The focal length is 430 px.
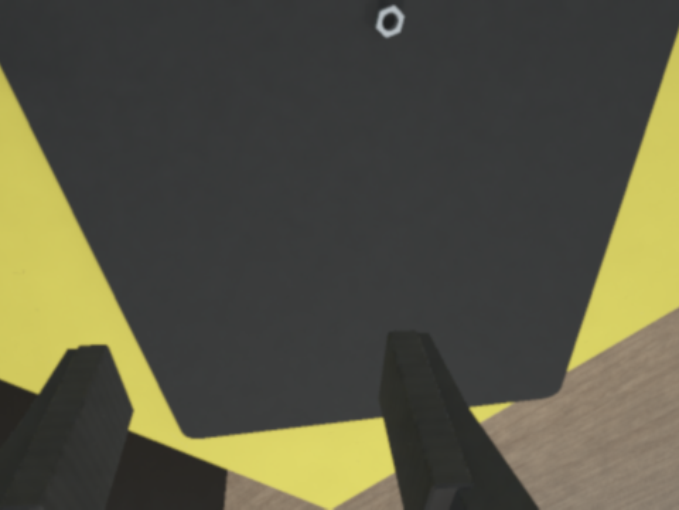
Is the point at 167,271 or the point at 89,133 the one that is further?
the point at 167,271

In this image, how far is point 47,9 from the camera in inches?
6.14

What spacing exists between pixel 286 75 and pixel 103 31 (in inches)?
2.92

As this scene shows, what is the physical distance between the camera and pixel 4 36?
15.8 centimetres

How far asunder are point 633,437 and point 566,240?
1.82m

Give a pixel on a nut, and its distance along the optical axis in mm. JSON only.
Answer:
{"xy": [396, 23], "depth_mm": 175}

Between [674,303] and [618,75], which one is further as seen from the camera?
[674,303]

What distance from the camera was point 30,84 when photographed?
0.17 metres

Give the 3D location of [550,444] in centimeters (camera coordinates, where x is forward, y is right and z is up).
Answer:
(165.0, 75.3, -68.2)

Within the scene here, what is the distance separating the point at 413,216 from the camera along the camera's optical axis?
0.23 m

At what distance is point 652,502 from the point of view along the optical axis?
199.5 cm

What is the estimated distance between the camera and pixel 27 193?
0.20 metres

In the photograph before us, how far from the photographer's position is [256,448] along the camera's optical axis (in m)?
0.34

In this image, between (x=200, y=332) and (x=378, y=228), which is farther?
(x=200, y=332)

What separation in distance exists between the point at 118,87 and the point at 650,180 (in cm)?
26.1

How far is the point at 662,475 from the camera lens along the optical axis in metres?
1.86

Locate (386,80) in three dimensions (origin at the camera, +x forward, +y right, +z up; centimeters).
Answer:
(18.9, 2.0, 7.5)

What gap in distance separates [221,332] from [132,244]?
7.7cm
